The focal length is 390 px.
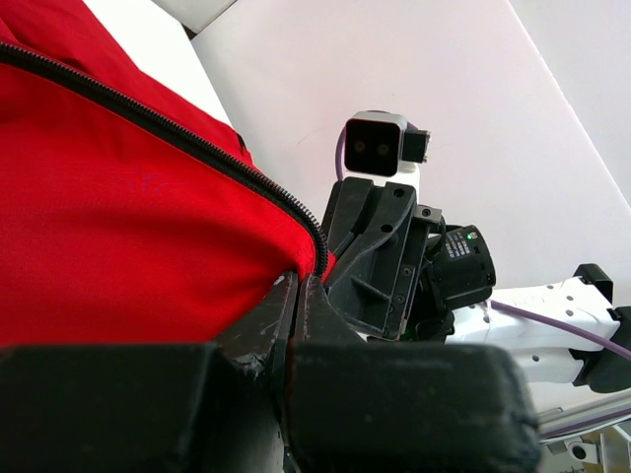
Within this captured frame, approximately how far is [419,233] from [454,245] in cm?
6.8

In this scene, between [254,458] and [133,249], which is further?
[133,249]

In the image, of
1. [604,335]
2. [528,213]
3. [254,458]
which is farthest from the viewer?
[528,213]

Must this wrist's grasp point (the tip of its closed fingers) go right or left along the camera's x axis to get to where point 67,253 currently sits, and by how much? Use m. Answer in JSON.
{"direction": "left", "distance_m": 0.106}

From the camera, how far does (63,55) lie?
0.364 meters

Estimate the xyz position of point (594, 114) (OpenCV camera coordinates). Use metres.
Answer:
(0.464, -0.209, 0.638)

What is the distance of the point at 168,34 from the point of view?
740mm

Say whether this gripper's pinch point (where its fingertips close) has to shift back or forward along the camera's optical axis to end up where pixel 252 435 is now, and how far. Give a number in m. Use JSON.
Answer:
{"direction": "back", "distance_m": 0.090}

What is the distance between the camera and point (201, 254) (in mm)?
180

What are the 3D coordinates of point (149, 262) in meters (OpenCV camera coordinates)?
(-0.078, 0.011, 0.181)

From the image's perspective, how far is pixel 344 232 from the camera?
0.766 ft

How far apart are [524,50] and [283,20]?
1.567 feet

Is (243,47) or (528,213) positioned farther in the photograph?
(243,47)

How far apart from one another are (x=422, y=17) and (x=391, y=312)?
0.681 metres

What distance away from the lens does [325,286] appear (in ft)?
0.591

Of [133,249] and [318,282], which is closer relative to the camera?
[318,282]

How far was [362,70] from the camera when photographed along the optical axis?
76.4 centimetres

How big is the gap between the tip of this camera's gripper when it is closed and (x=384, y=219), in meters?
0.105

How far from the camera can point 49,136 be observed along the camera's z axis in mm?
186

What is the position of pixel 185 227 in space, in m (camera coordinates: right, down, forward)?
(-0.060, -0.006, 0.181)

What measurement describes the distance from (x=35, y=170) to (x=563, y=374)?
500 millimetres

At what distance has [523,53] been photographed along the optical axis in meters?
0.662

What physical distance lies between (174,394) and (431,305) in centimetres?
32.3

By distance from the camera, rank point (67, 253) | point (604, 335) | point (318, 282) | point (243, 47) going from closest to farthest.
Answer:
point (318, 282) → point (67, 253) → point (604, 335) → point (243, 47)

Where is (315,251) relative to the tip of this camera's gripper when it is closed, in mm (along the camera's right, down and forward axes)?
(6, -12, 3)

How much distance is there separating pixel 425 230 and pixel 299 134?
0.605 m

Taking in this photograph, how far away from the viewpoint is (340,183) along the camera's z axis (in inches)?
11.03
